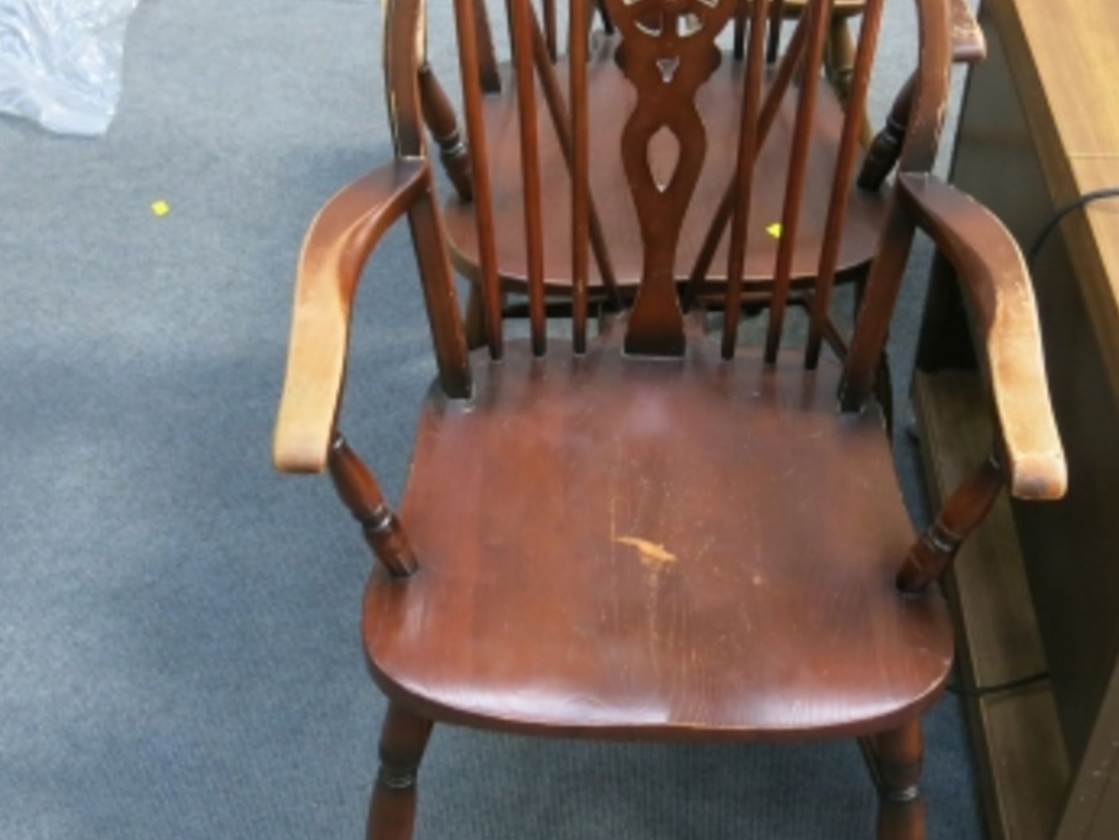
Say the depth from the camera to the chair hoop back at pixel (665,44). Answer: 213.1 cm
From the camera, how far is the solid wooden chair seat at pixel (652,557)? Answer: 216.7 cm
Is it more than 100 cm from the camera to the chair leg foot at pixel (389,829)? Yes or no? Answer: yes
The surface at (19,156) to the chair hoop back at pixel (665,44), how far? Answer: 148.4 cm
